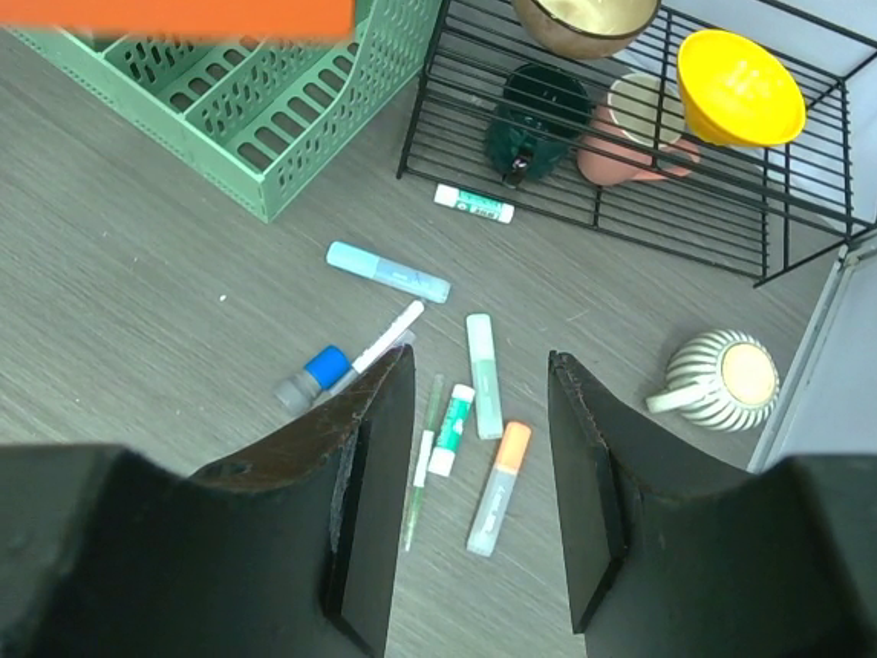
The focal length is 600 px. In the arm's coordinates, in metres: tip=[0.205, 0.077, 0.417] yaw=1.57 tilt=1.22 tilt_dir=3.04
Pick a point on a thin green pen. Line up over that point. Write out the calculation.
Thin green pen: pixel (440, 378)
Spot straight below the gripper: (367, 457)
Gap right in the image: about 0.062 m
Gap up in the image: about 0.072 m
Image right, in the arm's axes = (cos(yaw), sin(yaw)) = (cos(1.57), sin(1.57)) = (0.001, 1.000)
Image up, in the arm's axes = (-sin(yaw), cos(yaw)) = (-1.000, 0.001)
Move = gap right * image right + gap up * image up = 0.062 * (0.001, 1.000) + 0.072 * (-1.000, 0.001) = (-0.072, 0.062) m
New position = tip + move = (0.205, 0.077) + (-0.072, 0.062) = (0.133, 0.139) m
Distance to move = sqrt((-0.072)^2 + 0.062^2) = 0.095 m
Lined up to begin with (within 0.02 m)? 0.095 >= 0.02, so no
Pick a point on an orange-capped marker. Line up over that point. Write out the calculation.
Orange-capped marker: pixel (515, 443)
Spot straight below the gripper: (367, 457)
Gap right in the image: about 0.131 m
Gap up in the image: about 0.014 m
Image right, in the arm's axes = (cos(yaw), sin(yaw)) = (cos(1.57), sin(1.57)) = (0.001, 1.000)
Image up, in the arm's axes = (-sin(yaw), cos(yaw)) = (-1.000, 0.001)
Move = gap right * image right + gap up * image up = 0.131 * (0.001, 1.000) + 0.014 * (-1.000, 0.001) = (-0.014, 0.131) m
New position = tip + move = (0.205, 0.077) + (-0.014, 0.131) = (0.191, 0.208) m
Distance to move = sqrt((-0.014)^2 + 0.131^2) = 0.132 m
Lined up to begin with (within 0.02 m)? 0.132 >= 0.02, so no
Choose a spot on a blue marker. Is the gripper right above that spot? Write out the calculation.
Blue marker: pixel (345, 256)
Spot straight below the gripper: (367, 457)
Gap right in the image: about -0.033 m
Gap up in the image: about 0.177 m
Image right, in the arm's axes = (cos(yaw), sin(yaw)) = (cos(1.57), sin(1.57)) = (0.001, 1.000)
Image up, in the arm's axes = (-sin(yaw), cos(yaw)) = (-1.000, 0.001)
Move = gap right * image right + gap up * image up = -0.033 * (0.001, 1.000) + 0.177 * (-1.000, 0.001) = (-0.177, -0.033) m
New position = tip + move = (0.205, 0.077) + (-0.177, -0.033) = (0.028, 0.044) m
Distance to move = sqrt((-0.177)^2 + (-0.033)^2) = 0.180 m
Lined up (within 0.02 m)? 0.180 >= 0.02, so no
